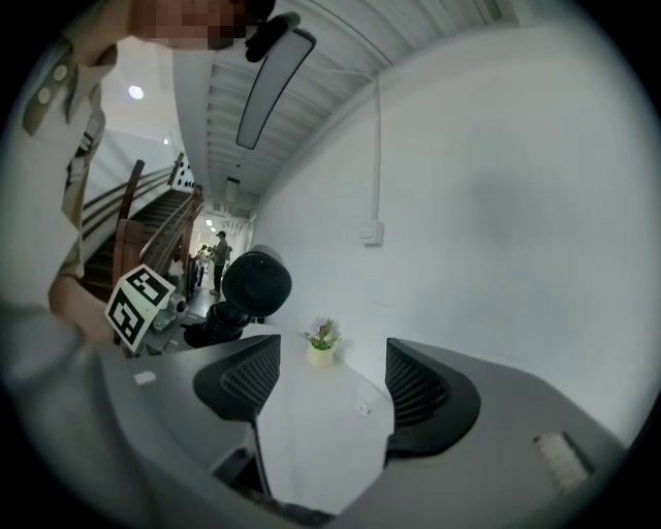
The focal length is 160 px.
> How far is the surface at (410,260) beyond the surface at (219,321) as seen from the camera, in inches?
12.4 inches.
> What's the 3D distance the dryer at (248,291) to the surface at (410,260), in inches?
18.4 inches.
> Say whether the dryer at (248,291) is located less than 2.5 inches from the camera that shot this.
Nope.
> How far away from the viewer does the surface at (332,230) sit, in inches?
32.6 inches.
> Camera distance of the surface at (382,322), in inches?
20.5 inches.
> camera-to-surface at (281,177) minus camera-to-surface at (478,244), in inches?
62.5 inches.
